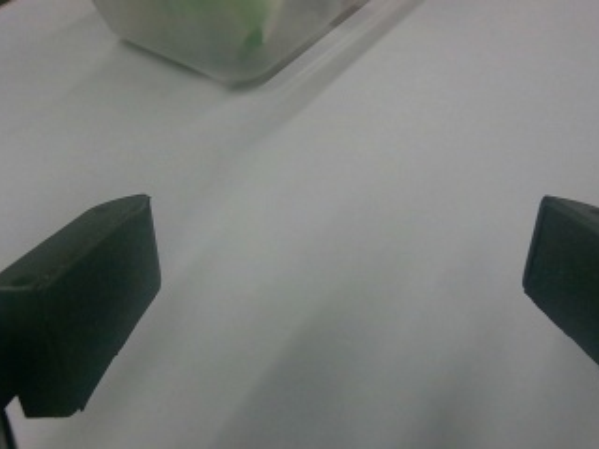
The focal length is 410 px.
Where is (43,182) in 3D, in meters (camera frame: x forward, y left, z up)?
(0.197, 0.121, 0.020)

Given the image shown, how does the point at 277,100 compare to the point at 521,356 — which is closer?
the point at 521,356

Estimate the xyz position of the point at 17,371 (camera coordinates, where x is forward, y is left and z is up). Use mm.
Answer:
(65, 44, -23)

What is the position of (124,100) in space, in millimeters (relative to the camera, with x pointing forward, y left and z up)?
(231, 98, 70)

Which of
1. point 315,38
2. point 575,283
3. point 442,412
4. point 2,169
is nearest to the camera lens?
point 575,283

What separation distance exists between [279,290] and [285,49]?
137 mm

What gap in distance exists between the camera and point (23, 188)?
0.196 meters

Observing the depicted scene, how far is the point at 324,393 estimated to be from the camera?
0.119m

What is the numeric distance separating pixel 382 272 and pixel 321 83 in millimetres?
119

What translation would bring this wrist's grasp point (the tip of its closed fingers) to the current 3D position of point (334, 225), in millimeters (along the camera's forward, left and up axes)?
(46, 1, 2)

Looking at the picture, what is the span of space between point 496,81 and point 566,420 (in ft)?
0.510

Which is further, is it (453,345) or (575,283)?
(453,345)

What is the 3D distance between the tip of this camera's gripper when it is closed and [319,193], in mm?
59

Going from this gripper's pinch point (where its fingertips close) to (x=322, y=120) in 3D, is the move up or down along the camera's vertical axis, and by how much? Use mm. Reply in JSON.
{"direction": "up", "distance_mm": 52}

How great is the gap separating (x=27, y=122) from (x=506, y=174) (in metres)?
0.247

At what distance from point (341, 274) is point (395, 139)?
7.3 centimetres

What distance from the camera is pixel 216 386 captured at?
0.125m

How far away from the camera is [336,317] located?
134 mm

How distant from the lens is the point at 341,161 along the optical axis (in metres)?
0.178

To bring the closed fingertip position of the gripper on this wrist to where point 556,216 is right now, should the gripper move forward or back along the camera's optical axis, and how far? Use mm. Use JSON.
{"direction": "back", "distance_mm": 31}

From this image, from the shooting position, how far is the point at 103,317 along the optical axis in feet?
0.257

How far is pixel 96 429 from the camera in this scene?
123 millimetres

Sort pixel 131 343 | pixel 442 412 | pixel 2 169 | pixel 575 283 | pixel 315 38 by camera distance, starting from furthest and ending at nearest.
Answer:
pixel 315 38
pixel 2 169
pixel 131 343
pixel 442 412
pixel 575 283

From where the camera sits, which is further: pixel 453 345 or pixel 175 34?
pixel 175 34

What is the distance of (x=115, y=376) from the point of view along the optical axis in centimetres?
13.2

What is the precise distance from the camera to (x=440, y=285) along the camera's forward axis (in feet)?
0.443

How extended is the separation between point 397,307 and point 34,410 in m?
0.099
